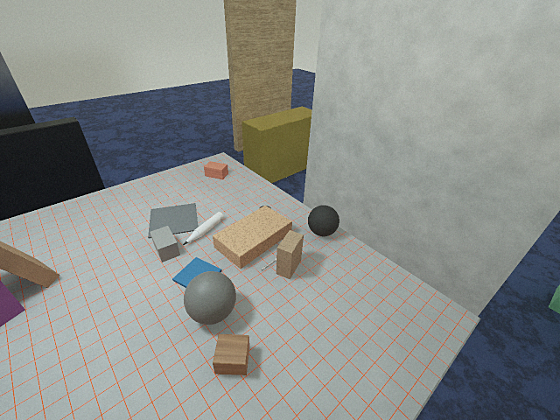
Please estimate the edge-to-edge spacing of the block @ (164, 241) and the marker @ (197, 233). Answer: 1 cm.
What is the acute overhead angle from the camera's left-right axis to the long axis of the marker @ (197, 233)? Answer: 59°.
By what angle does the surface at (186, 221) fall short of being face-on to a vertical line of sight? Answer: 0°.
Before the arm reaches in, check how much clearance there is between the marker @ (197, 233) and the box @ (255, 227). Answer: 3 cm.
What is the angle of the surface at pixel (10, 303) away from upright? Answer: 0°.
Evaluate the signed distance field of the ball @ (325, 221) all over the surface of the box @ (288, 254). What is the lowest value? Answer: 6 cm.
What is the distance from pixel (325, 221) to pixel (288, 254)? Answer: 11 cm.
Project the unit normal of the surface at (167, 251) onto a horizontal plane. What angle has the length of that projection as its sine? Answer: 89°.
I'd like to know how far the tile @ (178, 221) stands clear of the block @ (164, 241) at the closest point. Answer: 1 cm.
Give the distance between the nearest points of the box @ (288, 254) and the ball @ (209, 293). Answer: 8 cm.
